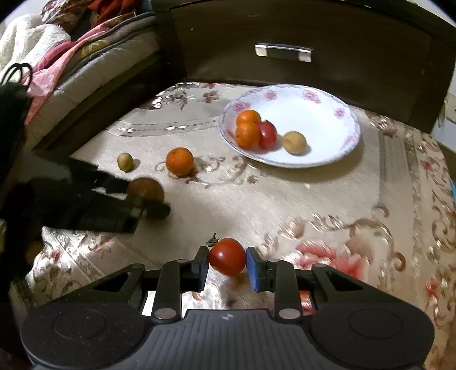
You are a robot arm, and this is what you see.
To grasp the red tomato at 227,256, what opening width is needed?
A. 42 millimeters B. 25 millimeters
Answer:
B
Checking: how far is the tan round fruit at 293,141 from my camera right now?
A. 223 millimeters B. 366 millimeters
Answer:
A
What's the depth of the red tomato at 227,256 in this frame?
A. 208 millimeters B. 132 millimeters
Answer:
B
